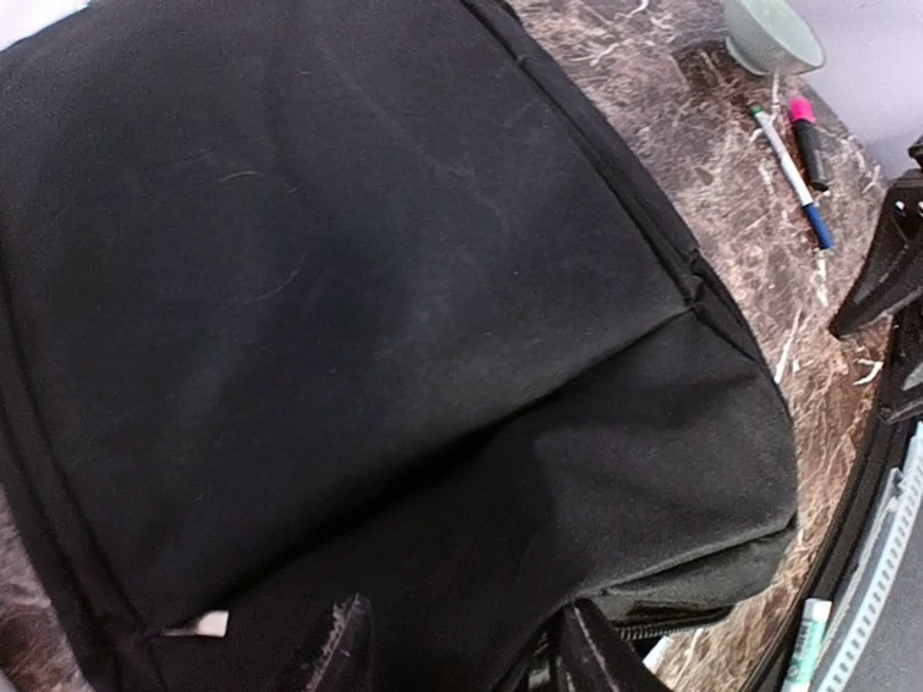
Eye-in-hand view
To centre the pen at (x=789, y=169) in the frame, would a left or right pan of the camera help?
=> right
Suppose the picture is rotated 270 degrees clockwise. Is the pen at (x=789, y=169) then in the bottom or top half?
=> top
